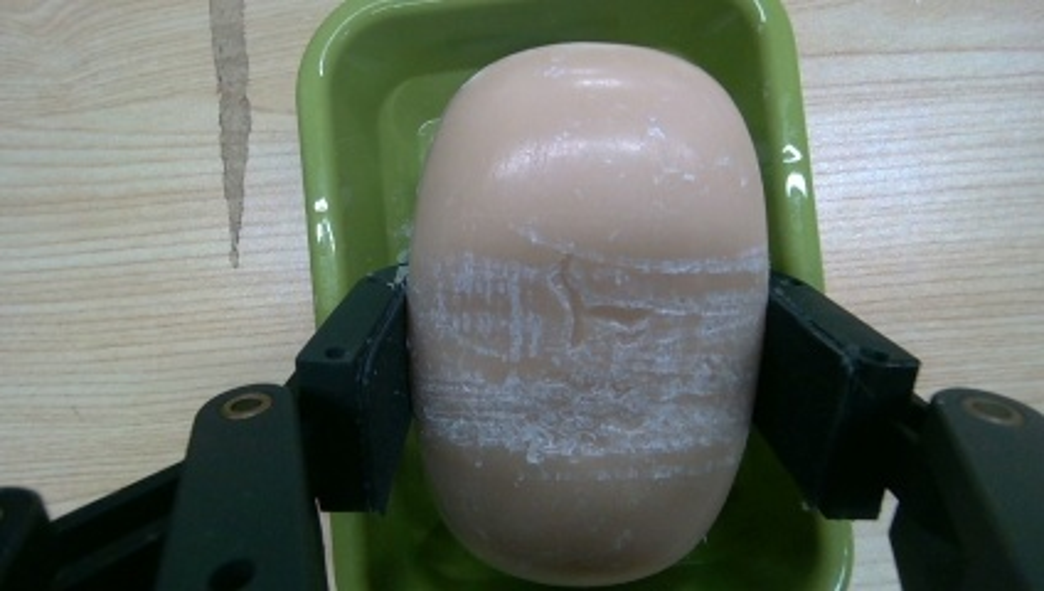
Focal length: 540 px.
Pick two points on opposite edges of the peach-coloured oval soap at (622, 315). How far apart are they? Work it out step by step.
True span ≈ 5.1 cm
Endpoints: (412, 315), (762, 315)
Span in the image = 762 − 412 = 350 px
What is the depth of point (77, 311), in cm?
14.0
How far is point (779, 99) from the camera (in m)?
0.094
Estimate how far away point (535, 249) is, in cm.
7.0
